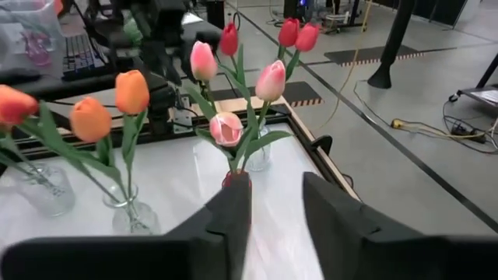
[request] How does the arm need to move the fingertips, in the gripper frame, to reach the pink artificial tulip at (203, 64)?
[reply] 6.7 cm left, 3.7 cm up and 19.9 cm forward, gripper frame.
